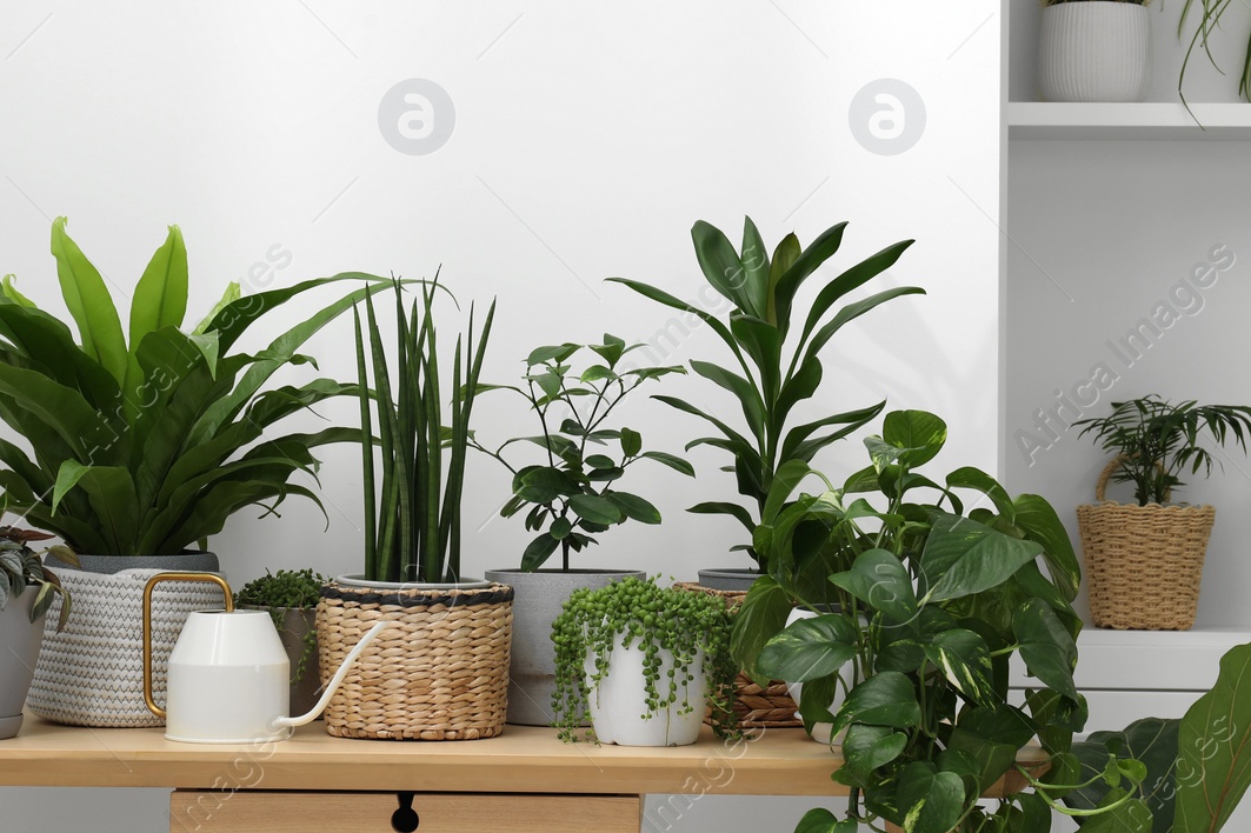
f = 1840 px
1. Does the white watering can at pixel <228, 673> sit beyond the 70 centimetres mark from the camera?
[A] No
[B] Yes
B
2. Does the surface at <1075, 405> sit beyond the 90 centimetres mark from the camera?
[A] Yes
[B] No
A
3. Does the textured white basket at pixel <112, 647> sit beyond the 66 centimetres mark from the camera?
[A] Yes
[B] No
A
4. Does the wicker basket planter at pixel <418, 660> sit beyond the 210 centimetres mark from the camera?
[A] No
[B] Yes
A
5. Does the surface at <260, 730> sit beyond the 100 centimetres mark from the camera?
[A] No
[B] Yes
B
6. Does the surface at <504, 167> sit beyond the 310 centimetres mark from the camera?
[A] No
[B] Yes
A
